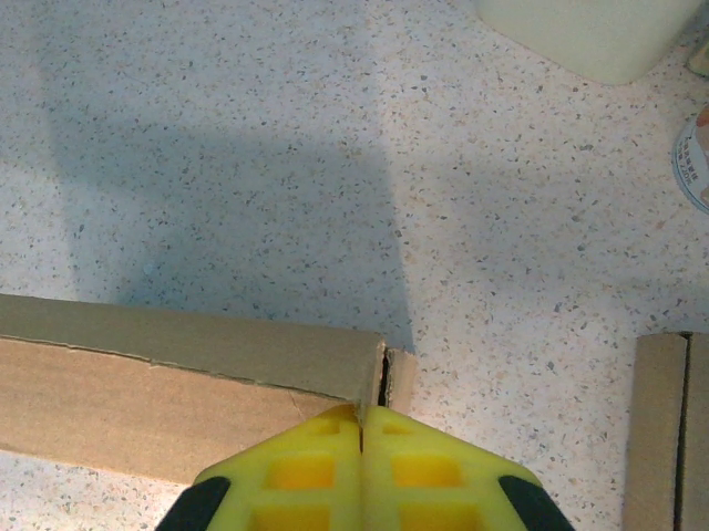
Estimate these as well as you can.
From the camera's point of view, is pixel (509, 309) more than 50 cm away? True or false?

false

